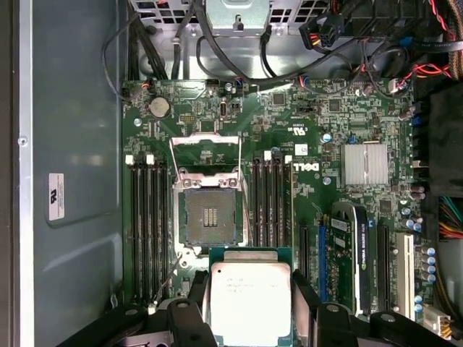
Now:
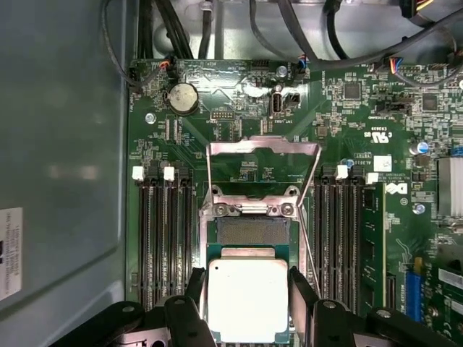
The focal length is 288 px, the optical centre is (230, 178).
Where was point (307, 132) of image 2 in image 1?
[247, 129]
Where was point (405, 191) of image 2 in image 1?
[317, 169]
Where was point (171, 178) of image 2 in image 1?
[152, 163]
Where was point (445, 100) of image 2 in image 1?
[345, 103]
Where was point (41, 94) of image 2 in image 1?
[70, 112]
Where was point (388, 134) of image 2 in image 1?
[305, 129]
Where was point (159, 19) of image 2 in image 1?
[143, 50]
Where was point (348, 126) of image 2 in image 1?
[276, 124]
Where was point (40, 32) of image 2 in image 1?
[69, 78]
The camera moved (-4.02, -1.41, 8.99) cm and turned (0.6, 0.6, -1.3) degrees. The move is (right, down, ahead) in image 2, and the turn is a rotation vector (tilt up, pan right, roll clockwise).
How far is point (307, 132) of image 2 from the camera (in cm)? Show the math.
Match in image 1: (247, 129)
Lens distortion: small
Corrected for the turn = (247, 129) rotated by (-0.6, -0.6, 1.3) degrees = (245, 132)
Disparity in x = 245 - 307 = -62 px
Pixels from centre = 245 - 230 = 15 px
Depth = (focal length × move right - pixels from centre × move ahead) / disparity = (288 × (-4.02) - 15 × 8.99) / (-62) = (-1157.76 - 134.85) / (-62) = -1292.61 / (-62) = 20.8 cm
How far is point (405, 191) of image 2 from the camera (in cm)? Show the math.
Match in image 1: (317, 169)
Lens distortion: small
Corrected for the turn = (317, 169) rotated by (-0.6, -0.6, 1.3) degrees = (314, 174)
Disparity in x = 314 - 405 = -91 px
Pixels from centre = 314 - 230 = 84 px
Depth = (focal length × move right - pixels from centre × move ahead) / disparity = (288 × (-4.02) - 84 × 8.99) / (-91) = (-1157.76 - 755.16) / (-91) = -1912.92 / (-91) = 21.0 cm
